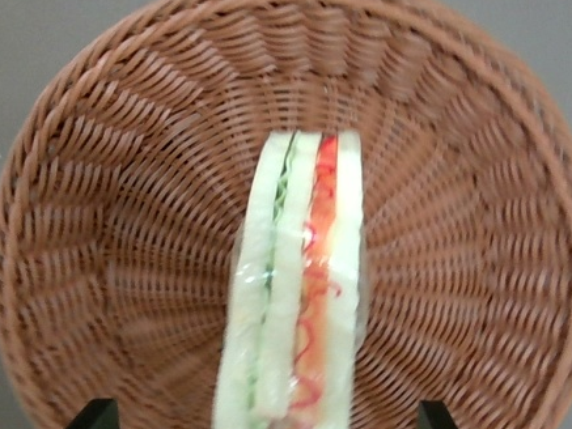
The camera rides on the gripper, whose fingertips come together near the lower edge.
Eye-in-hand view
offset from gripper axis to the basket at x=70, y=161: left by 4.0 in / up by 3.1 in
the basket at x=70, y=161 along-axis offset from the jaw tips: 3.7 in
